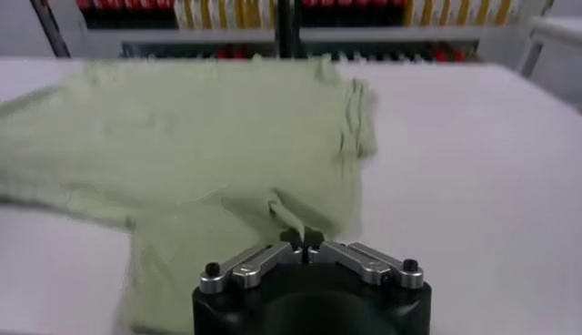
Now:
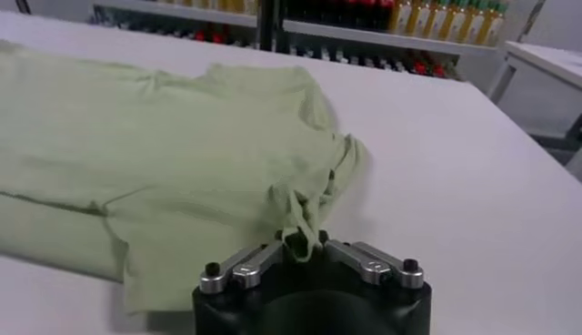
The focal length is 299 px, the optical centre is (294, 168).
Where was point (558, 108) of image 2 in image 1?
out of view
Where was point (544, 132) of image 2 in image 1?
out of view
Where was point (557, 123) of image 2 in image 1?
out of view
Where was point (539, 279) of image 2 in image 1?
out of view
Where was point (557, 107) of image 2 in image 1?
out of view
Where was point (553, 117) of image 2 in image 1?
out of view
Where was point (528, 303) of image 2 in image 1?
out of view
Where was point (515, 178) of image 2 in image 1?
out of view
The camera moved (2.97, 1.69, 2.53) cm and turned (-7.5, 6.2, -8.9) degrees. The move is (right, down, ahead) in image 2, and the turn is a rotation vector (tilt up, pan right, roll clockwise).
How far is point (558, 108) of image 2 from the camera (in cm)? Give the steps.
In image 1: out of view, so can't triangulate
Estimated depth ≈ 196.5 cm
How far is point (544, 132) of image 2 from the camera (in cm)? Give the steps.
In image 1: out of view, so can't triangulate
Estimated depth ≈ 208.1 cm
